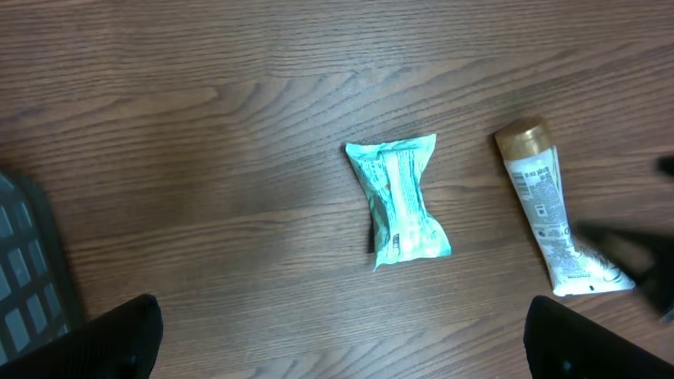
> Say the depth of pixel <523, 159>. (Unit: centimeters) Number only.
33.4
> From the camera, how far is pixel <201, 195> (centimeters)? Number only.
33.2
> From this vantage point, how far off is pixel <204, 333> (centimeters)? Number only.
35.3
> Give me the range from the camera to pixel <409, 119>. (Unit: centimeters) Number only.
35.0
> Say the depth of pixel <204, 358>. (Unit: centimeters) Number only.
35.7
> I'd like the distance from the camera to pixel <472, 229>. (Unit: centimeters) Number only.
37.8
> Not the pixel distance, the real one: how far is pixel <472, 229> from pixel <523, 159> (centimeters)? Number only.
9.1
